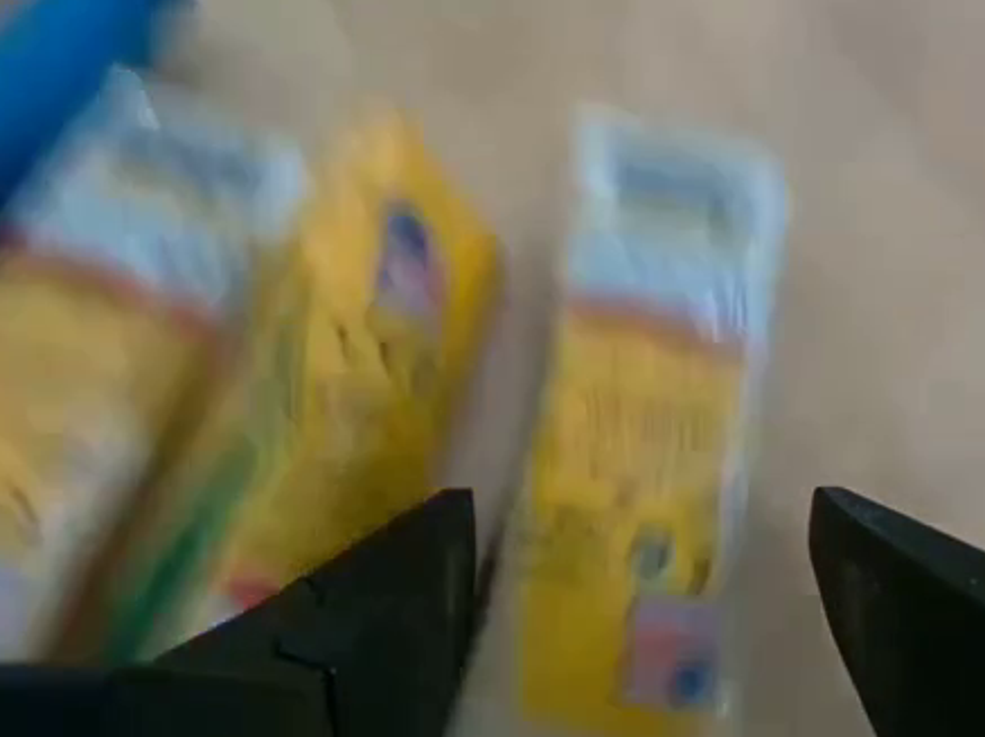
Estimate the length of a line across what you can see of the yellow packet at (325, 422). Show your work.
Real span ≈ 3.0 cm
Edges: (233, 375), (432, 477)
Span in pixels = √((432 - 233)² + (477 - 375)²) = 224 px
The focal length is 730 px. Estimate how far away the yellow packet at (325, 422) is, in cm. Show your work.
Depth = focal length × real span / span in pixels = 730 × 3.0 / 224 = 9.8 cm
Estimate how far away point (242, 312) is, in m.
0.098
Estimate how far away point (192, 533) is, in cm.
8.8
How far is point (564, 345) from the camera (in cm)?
10.1
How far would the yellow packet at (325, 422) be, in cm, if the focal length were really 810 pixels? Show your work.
Depth = focal length × real span / span in pixels = 810 × 3.0 / 224 = 10.8 cm
